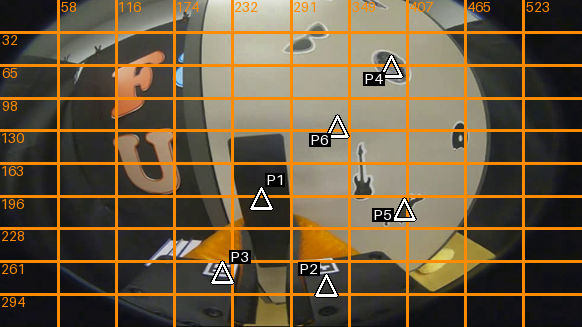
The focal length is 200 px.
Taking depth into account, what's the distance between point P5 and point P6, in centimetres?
15.5

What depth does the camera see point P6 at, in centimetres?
18.3

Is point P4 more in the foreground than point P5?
Yes.

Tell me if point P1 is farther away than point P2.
Yes.

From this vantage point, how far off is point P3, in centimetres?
7.3

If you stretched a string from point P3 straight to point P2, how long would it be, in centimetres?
4.7

